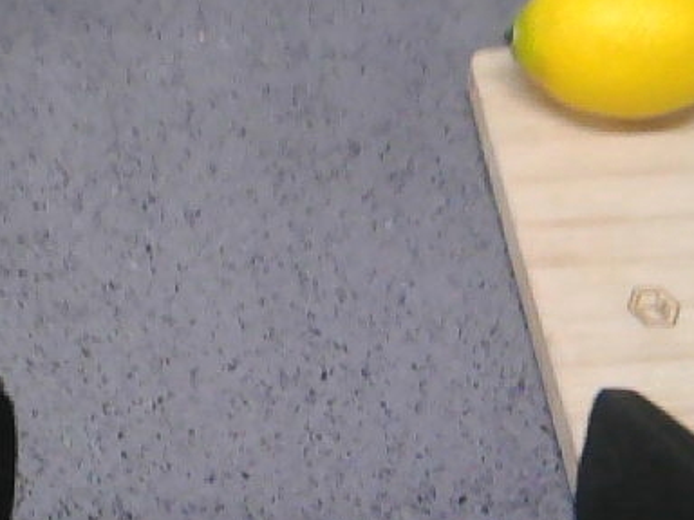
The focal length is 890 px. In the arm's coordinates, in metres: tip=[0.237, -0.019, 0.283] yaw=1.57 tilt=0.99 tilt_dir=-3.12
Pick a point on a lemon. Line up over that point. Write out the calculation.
Lemon: at (633, 33)
Where the gripper would land: below the picture
Offset right in the picture ≈ 0.118 m
Offset up in the picture ≈ 0.196 m
Picture right, in the arm's axes = (cos(yaw), sin(yaw)) = (cos(1.57), sin(1.57)) = (0.001, 1.000)
Picture up, in the arm's axes = (-sin(yaw), cos(yaw)) = (-1.000, 0.001)
Move = offset right × picture right + offset up × picture up = 0.118 × (0.001, 1.000) + 0.196 × (-1.000, 0.001) = (-0.196, 0.118) m
New position = tip + move = (0.237, -0.019) + (-0.196, 0.118) = (0.041, 0.099) m
Distance to move = √((-0.196)² + 0.118²) = 0.229 m
Lined up before moving (within 0.02 m)? 0.229 ≥ 0.02, so no
